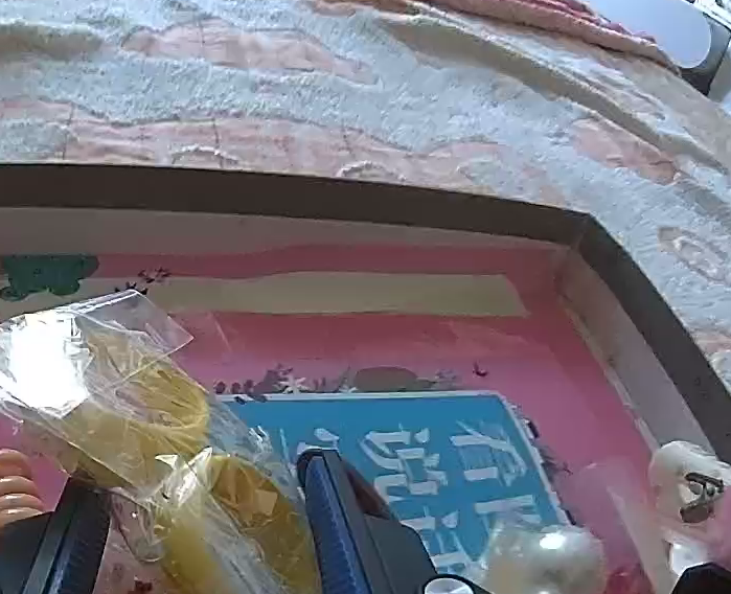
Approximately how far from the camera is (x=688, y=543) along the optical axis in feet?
0.634

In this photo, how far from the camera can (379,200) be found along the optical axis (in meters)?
0.257

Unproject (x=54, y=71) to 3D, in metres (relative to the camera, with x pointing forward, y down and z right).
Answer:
(0.328, -0.135, -0.174)

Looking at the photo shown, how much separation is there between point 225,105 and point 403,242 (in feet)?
0.488

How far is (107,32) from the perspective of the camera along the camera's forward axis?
0.380m

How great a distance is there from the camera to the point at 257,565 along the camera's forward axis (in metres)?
0.096

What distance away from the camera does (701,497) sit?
0.193 metres

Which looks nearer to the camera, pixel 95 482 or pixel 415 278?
pixel 95 482

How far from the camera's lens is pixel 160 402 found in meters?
0.107

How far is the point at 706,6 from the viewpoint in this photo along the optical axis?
1579 mm

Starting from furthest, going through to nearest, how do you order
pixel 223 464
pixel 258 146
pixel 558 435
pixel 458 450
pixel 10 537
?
1. pixel 258 146
2. pixel 558 435
3. pixel 458 450
4. pixel 223 464
5. pixel 10 537

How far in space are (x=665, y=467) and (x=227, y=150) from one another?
0.246 meters

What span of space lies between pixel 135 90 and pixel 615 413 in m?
0.295

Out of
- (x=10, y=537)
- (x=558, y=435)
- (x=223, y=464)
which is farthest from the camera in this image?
(x=558, y=435)

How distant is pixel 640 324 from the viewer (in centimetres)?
27.1

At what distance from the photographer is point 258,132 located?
336mm

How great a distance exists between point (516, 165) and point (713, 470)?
259 mm

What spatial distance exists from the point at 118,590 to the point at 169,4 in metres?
0.453

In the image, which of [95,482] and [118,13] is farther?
[118,13]

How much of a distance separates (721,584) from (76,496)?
0.143 meters

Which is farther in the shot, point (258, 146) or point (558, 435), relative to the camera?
point (258, 146)

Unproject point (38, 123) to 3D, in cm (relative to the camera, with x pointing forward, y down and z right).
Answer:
(28.5, -8.9, -16.0)

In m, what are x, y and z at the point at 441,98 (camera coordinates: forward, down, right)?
(0.468, -0.146, 0.062)
